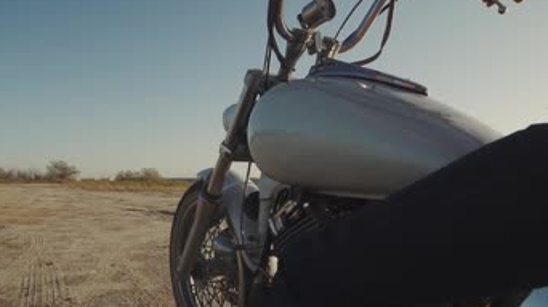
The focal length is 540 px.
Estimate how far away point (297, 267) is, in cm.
83.5
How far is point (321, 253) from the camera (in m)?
0.813
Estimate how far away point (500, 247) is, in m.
0.718
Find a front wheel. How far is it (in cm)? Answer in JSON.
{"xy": [207, 279], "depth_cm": 190.4}
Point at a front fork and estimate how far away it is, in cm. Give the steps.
Location: (220, 173)
Edges: (181, 277), (258, 71)
Size in the image = √((258 - 181)² + (277 - 71)²) = 220 px
True size ≈ 72.3 cm
Distance = focal length · true size / size in the image = 540 · 72.3 / 220 = 177.5 cm
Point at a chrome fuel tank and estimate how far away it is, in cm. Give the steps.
Location: (356, 136)
Edges: (247, 133), (497, 136)
Size in the image = √((497 - 247)² + (136 - 133)²) = 250 px
True size ≈ 46.5 cm
Distance = focal length · true size / size in the image = 540 · 46.5 / 250 = 100.4 cm
